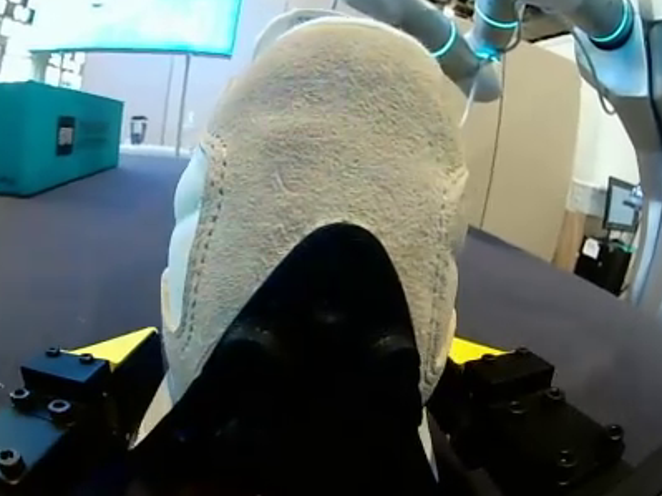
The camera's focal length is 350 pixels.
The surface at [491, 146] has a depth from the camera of 224.6 centimeters.
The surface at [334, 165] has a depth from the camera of 6.8 centimeters.
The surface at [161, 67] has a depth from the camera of 188.9 centimeters.
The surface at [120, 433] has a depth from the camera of 6.4 centimeters.
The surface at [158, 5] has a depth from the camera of 112.4 centimeters.
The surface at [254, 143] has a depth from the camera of 6.7 centimeters.
